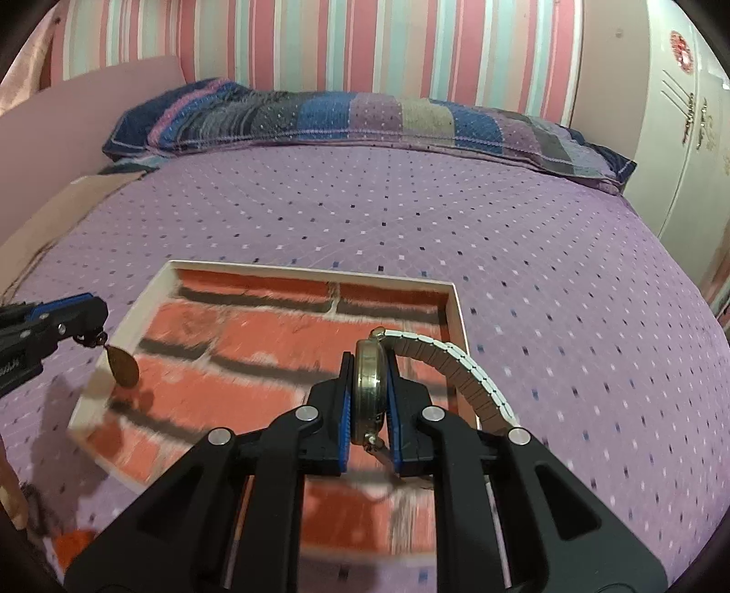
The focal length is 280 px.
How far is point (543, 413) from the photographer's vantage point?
0.201 metres

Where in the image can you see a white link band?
(461, 365)

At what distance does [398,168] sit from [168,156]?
87.1 centimetres

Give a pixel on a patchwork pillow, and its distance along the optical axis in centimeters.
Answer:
[365, 119], 74.8 centimeters

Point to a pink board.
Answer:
(91, 105)

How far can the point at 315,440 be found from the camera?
67 millimetres

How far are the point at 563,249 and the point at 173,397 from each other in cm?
58.6

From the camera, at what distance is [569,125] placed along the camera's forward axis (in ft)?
3.504

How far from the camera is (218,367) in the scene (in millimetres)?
225

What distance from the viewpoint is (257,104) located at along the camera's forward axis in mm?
827

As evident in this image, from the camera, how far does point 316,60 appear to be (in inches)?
42.37

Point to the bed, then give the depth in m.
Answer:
[502, 228], 0.431 m

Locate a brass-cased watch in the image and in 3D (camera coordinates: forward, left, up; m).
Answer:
(371, 388), at (0.084, -0.002, -0.031)

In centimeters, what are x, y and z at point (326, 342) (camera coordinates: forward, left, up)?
(25.6, 3.5, -4.8)

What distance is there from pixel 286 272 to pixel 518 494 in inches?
10.80

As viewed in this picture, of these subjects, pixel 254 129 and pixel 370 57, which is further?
pixel 370 57

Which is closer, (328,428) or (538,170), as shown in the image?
(328,428)

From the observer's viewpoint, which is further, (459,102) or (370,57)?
(459,102)

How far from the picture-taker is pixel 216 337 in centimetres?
24.9

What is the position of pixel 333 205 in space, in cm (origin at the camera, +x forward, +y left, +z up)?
(45.3, 5.1, 14.0)

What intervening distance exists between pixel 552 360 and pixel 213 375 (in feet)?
1.096

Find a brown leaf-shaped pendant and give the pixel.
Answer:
(123, 365)

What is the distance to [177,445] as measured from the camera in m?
0.165
